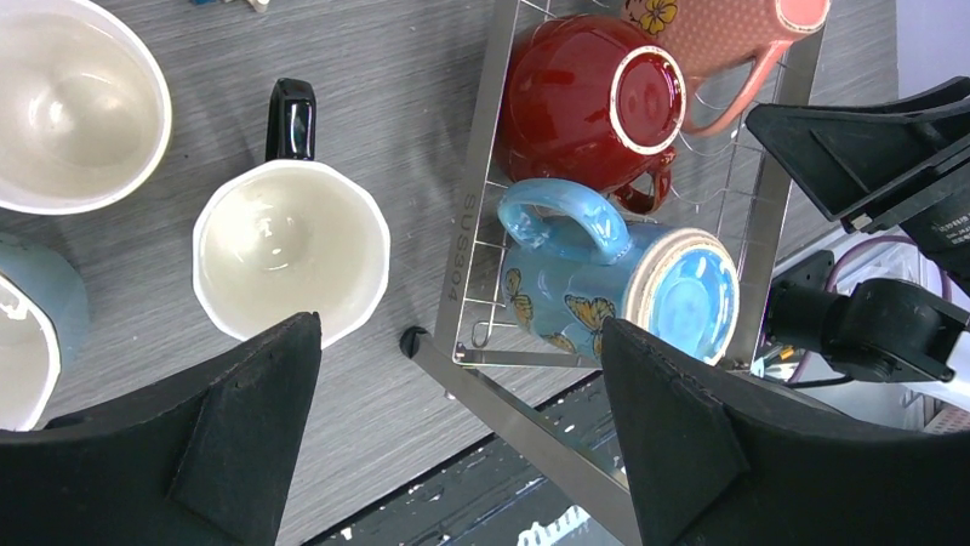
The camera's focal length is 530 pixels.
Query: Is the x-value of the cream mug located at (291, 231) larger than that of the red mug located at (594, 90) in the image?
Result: no
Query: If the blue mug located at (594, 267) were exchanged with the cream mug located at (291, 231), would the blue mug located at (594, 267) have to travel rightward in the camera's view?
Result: no
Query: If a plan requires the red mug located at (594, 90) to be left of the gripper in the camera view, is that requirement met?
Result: no
